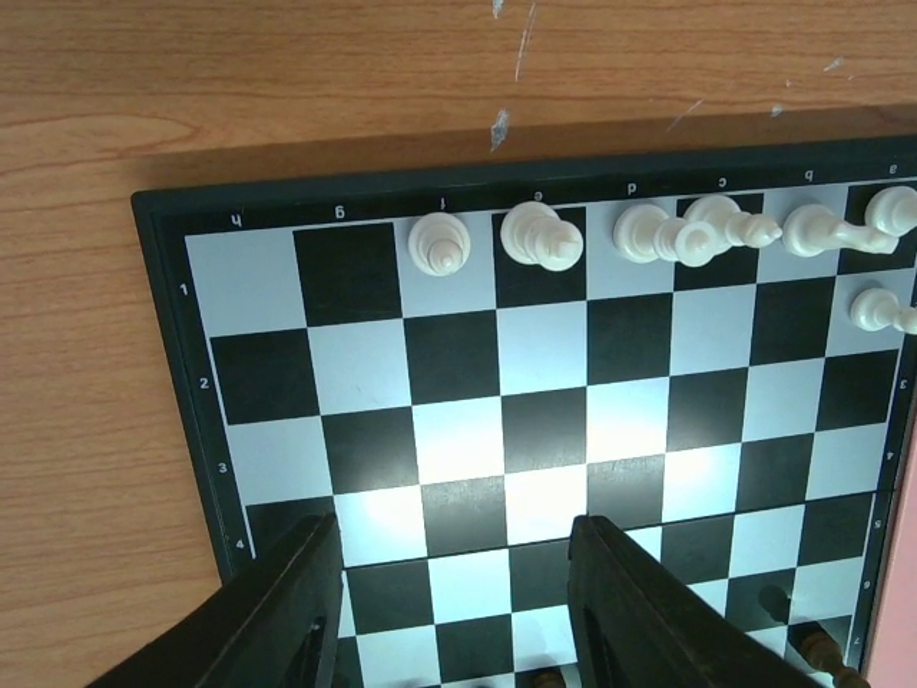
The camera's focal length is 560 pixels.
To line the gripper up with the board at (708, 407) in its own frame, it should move 95 mm to the right and 38 mm down.
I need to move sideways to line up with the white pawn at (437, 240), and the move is 6 mm to the left.
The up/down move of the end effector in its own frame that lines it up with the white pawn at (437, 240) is 27 mm up.
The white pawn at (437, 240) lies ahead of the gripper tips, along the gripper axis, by 103 mm.
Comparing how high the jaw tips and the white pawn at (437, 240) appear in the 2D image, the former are lower.
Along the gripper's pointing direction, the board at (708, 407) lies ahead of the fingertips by 110 mm.
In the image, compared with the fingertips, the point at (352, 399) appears higher.
